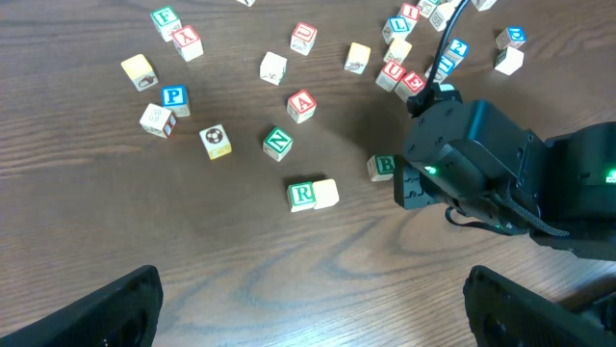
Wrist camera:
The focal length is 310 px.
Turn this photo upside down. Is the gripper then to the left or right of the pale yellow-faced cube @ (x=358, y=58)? right
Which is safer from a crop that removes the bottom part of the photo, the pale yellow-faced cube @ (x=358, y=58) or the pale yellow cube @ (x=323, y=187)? the pale yellow-faced cube
